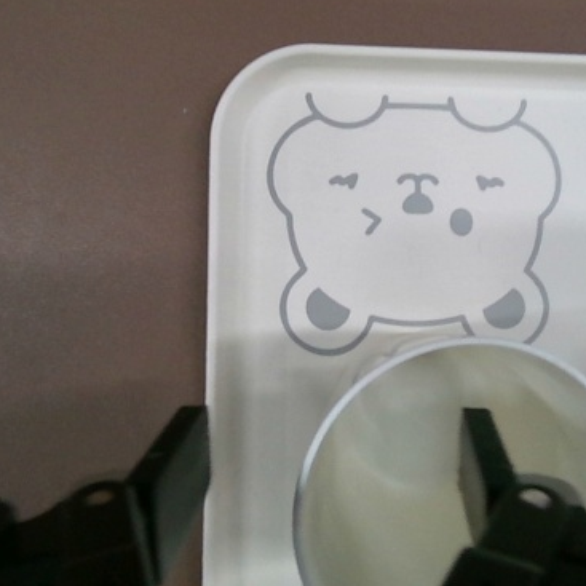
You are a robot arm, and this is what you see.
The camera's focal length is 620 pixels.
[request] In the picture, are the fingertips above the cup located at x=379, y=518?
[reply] yes
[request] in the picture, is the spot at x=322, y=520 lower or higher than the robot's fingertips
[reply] lower
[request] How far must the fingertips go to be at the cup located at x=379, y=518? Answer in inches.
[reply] 2 inches
